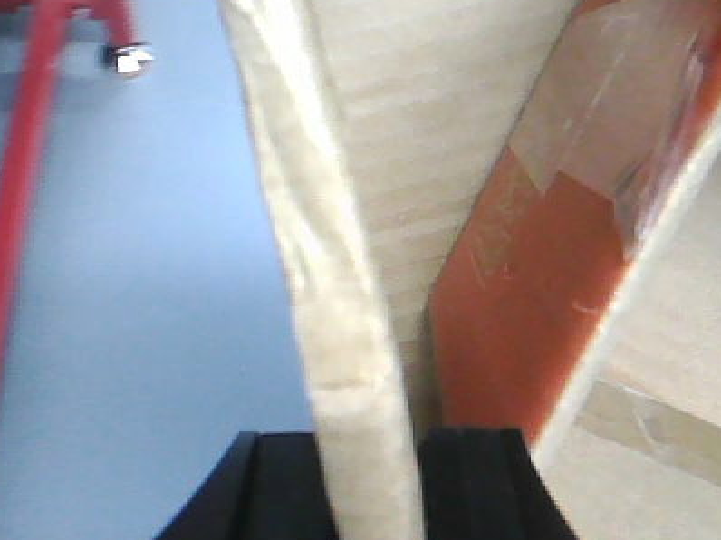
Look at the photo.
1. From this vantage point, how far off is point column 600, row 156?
199 millimetres from the camera.
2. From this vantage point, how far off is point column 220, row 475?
102 millimetres from the camera.
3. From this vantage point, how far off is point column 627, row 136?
187 millimetres from the camera.
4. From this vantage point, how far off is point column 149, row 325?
1038 millimetres from the camera.
